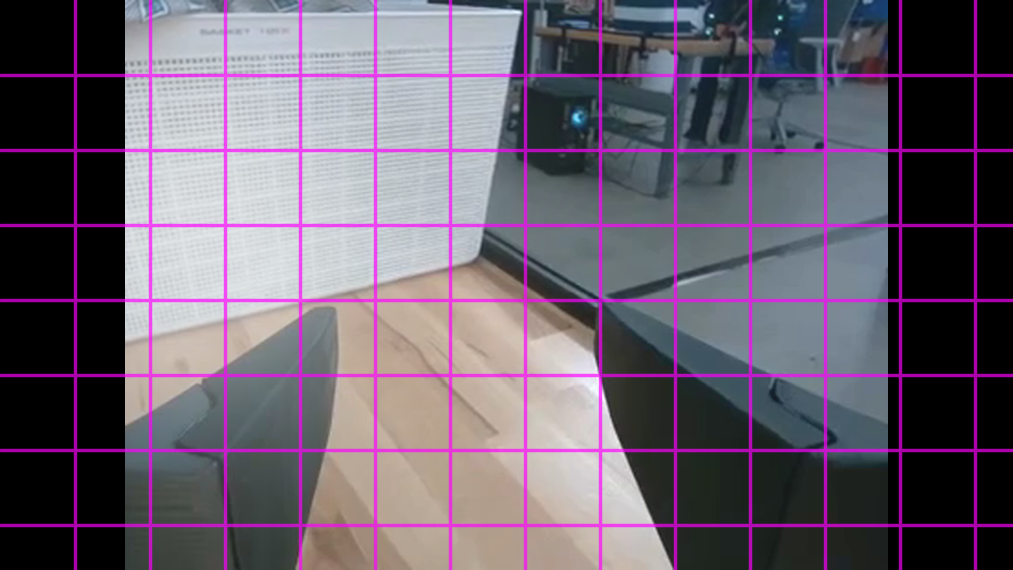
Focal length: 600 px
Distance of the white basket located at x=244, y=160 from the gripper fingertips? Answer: 31.9 cm
